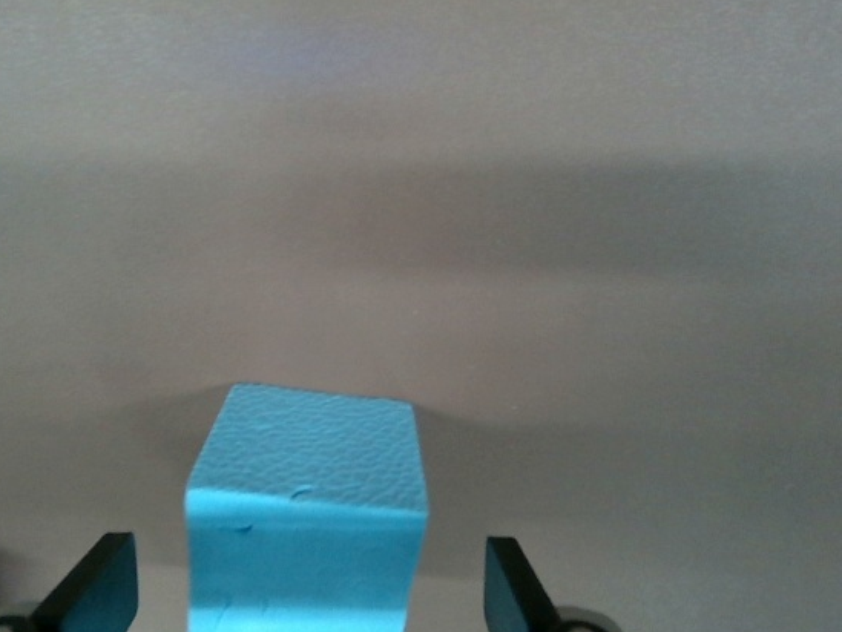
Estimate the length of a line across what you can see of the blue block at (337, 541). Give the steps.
True size ~ 5.6 cm
Endpoints: (189, 528), (420, 549)
Apparent size = sqrt((420 - 189)**2 + (549 - 528)**2) = 232 px
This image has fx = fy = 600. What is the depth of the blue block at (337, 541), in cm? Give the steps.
Depth = focal length * true size / apparent size = 600 * 5.6 / 232 = 14.5 cm
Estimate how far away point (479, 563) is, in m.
0.217
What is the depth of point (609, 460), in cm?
20.0
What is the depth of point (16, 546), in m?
0.221
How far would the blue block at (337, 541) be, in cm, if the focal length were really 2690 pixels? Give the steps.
Depth = focal length * true size / apparent size = 2690 * 5.6 / 232 = 64.9 cm
